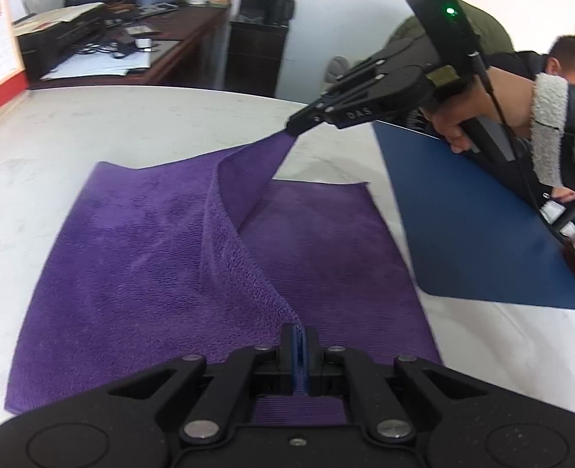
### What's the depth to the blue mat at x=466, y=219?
0.403 m

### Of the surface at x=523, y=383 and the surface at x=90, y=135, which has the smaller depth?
the surface at x=523, y=383

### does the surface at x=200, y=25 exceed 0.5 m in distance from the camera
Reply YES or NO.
YES

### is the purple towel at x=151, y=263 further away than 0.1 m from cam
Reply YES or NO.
YES

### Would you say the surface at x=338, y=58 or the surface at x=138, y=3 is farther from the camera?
the surface at x=338, y=58

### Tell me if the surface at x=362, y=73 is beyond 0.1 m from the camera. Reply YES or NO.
YES

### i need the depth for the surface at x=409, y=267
0.326 m

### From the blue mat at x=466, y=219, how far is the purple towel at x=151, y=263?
0.396 m

